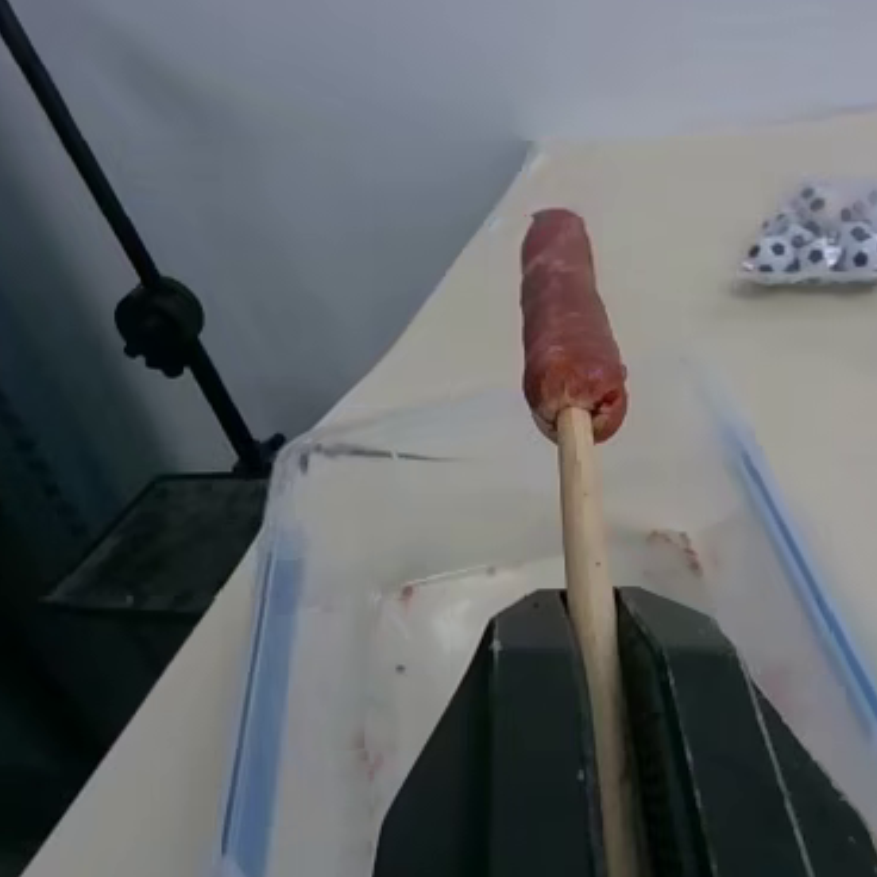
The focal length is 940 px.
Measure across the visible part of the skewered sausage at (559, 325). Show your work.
True size ≈ 1.4 cm
Endpoints: (523, 326), (609, 324)
Size in the image = √((609 - 523)² + (326 - 324)²) = 86 px
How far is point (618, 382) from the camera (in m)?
0.13
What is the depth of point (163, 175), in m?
0.81
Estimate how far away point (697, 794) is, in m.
0.06
